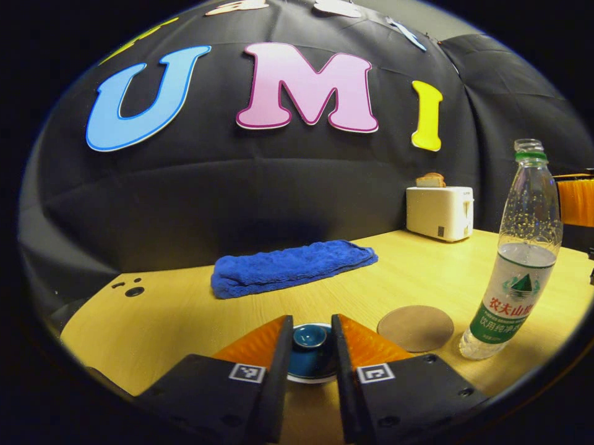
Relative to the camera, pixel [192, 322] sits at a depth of 0.240 metres.
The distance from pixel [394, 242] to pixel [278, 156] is 0.402 metres.
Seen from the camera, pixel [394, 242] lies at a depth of 0.506 metres.
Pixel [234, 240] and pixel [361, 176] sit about 0.368 metres from each other.
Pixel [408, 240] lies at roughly 0.510 metres from the camera.
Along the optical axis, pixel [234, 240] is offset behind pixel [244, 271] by 0.086 metres.
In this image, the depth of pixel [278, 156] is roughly 0.406 metres.
